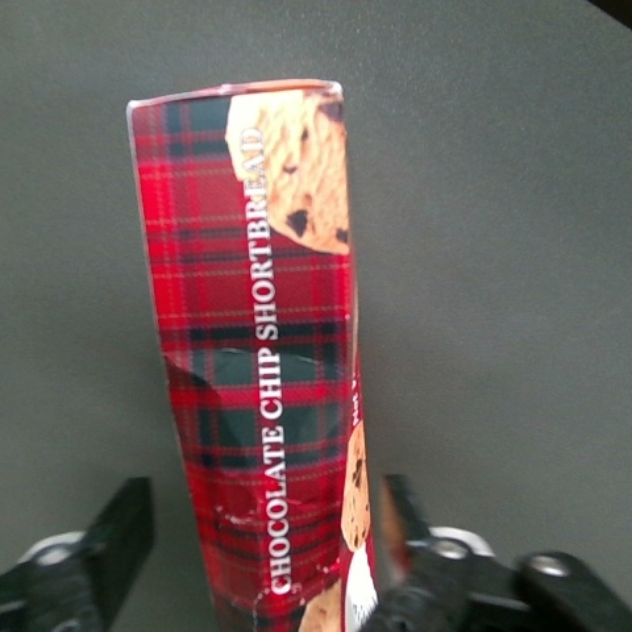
**Question:** In the wrist cam, what up/down offset separates the end effector's pointing axis from the red tartan box located at (258, 331)?
**Answer:** 2.3 inches up

**Question:** Compute the depth of the red tartan box located at (258, 331) in camera coordinates.
**Answer:** 4.5 inches

